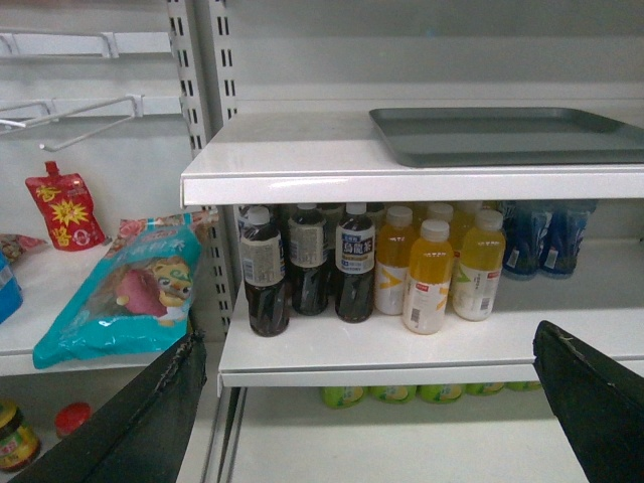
In this image, the depth of point 60,215 is roughly seventy-eight centimetres.
distance from point 116,344 to point 60,215 is roughly thirty-eight centimetres
The 3D distance between point 127,30 and point 349,94 comes to thirty-nine centimetres.
